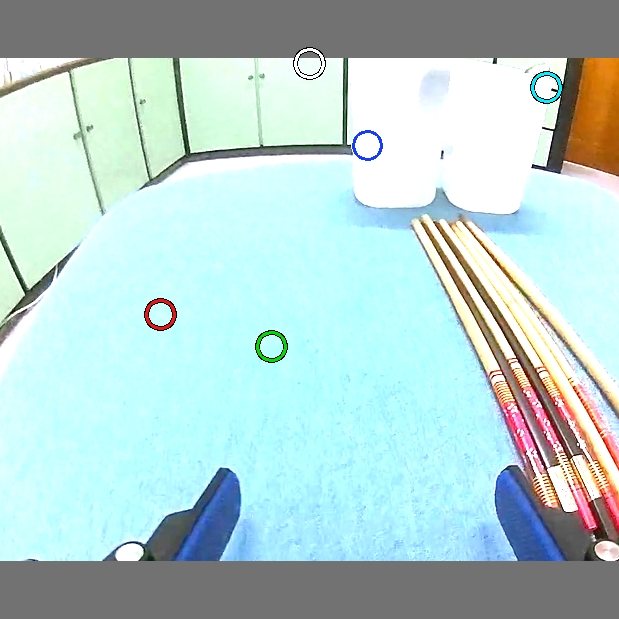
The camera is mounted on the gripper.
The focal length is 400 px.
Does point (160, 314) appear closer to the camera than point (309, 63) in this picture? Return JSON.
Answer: {"result": true}
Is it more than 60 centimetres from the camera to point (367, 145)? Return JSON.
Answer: {"result": false}
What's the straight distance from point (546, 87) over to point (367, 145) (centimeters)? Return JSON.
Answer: {"result_cm": 14}
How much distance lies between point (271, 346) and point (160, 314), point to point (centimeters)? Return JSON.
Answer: {"result_cm": 7}
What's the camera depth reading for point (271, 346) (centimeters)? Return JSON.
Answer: {"result_cm": 19}
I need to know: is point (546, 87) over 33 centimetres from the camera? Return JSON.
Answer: {"result": false}
